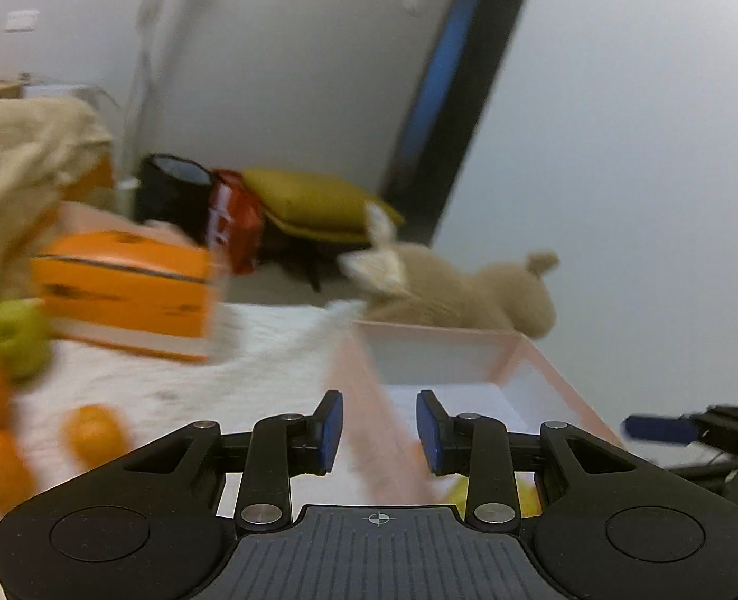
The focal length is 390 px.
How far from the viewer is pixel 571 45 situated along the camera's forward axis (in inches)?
24.73

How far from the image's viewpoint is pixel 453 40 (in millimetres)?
2492

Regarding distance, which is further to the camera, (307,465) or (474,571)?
(307,465)

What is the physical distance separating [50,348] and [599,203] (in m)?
0.796

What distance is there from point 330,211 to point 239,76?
743 millimetres

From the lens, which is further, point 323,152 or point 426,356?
point 323,152

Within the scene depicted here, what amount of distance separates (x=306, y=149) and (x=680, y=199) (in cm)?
158.8

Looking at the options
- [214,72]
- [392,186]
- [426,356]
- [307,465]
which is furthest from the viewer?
[392,186]

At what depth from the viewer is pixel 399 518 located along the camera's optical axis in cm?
6.0

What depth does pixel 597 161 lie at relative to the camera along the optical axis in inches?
24.08

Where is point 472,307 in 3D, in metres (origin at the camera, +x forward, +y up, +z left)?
(0.390, -0.008, -0.104)

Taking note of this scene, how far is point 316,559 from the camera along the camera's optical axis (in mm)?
50

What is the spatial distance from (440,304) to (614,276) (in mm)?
426

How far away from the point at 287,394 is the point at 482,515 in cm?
26.0

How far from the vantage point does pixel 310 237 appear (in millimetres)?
1433

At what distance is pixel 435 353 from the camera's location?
35.0cm

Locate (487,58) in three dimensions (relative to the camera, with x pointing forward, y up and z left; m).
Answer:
(2.336, 1.718, -0.830)

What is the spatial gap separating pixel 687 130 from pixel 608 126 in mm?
166

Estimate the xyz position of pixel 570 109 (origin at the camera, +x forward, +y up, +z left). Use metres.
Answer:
(0.653, 0.385, -0.404)

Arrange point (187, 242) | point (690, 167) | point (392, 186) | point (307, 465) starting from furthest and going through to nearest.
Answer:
point (392, 186) > point (690, 167) > point (187, 242) > point (307, 465)

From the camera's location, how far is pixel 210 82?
137.6cm

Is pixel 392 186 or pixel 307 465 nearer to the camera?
pixel 307 465

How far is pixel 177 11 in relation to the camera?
113.5 centimetres
